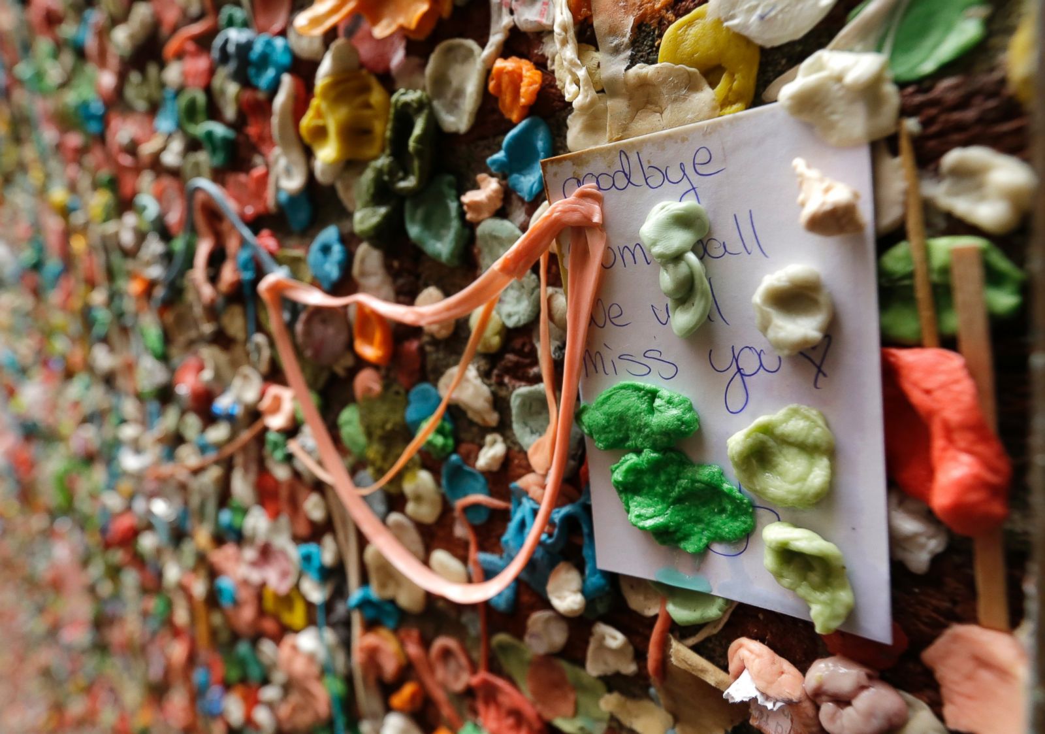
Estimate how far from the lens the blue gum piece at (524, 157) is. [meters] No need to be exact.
around 0.21 meters

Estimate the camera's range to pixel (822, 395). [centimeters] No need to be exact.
around 16 centimeters

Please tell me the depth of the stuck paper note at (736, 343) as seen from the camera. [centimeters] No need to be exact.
around 18 centimeters

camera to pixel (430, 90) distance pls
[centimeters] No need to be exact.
around 23 centimeters

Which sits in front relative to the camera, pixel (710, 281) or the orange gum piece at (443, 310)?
pixel (710, 281)

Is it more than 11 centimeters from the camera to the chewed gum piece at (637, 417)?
yes

